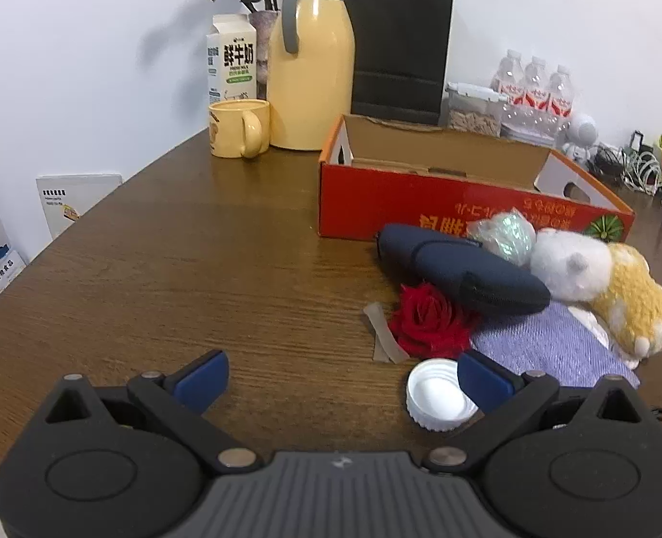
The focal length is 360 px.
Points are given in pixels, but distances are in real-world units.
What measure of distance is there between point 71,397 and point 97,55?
3.327 feet

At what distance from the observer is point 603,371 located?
17.4cm

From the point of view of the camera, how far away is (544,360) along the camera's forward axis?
0.626ft

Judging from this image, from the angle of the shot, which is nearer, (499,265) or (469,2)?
(499,265)

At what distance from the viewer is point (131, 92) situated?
29.15 inches

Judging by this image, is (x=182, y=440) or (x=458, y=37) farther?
(x=458, y=37)

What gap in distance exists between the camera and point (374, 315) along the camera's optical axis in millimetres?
228

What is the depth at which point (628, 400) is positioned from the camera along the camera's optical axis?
6.4cm

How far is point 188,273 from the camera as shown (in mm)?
274

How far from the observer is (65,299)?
237mm

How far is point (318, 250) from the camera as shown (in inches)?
12.20

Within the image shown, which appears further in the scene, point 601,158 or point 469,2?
point 601,158

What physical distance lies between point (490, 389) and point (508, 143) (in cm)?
46.3

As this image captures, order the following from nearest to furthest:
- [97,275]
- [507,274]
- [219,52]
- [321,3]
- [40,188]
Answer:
[507,274]
[97,275]
[321,3]
[219,52]
[40,188]

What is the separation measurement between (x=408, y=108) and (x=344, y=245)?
0.425 meters

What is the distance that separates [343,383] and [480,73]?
730 mm

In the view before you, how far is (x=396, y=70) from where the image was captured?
57.8 centimetres

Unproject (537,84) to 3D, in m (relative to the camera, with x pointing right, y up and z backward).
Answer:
(0.445, 0.401, -0.610)

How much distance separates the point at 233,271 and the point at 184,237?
8.0cm

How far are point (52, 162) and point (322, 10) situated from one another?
3.261 ft

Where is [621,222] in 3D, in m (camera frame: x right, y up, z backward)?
(0.293, 0.046, -0.273)

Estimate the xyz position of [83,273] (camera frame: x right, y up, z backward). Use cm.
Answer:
(-22.2, -0.5, -26.6)

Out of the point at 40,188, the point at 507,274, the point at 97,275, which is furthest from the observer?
the point at 40,188
